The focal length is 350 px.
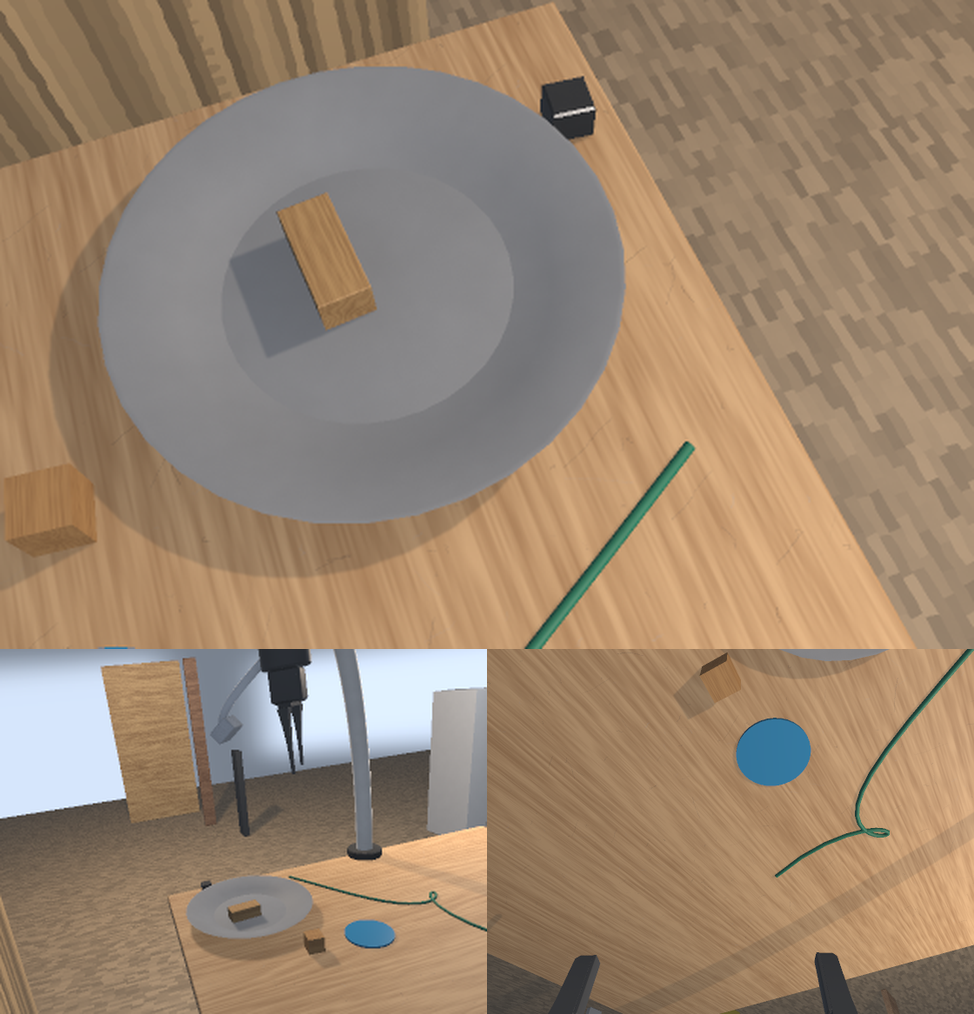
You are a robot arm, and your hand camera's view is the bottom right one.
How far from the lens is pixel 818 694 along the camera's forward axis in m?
0.38

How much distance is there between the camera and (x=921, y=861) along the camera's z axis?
54.4 centimetres

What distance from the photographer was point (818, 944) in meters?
0.71

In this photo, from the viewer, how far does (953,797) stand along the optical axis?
1.514ft

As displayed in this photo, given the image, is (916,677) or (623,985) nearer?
(916,677)

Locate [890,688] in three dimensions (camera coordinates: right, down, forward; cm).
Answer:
(17.0, -15.4, 36.9)

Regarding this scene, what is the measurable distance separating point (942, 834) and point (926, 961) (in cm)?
188.2

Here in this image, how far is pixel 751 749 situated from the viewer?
16.40 inches

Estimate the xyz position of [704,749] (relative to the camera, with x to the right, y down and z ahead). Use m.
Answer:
(-0.031, -0.099, 0.423)

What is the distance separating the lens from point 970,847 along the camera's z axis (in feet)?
1.71

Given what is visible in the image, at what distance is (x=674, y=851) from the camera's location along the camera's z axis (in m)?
0.54

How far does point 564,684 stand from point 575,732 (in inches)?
2.16

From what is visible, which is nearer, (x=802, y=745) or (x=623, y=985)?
(x=802, y=745)

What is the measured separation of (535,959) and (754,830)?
602 millimetres

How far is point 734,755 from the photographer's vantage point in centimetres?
42.7

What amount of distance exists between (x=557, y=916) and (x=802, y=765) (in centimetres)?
53.1

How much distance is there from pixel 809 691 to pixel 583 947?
0.66 meters

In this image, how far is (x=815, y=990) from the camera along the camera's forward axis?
2.28 m

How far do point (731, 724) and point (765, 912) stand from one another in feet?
1.21

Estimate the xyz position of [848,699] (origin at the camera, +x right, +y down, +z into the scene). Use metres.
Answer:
(0.129, -0.145, 0.378)
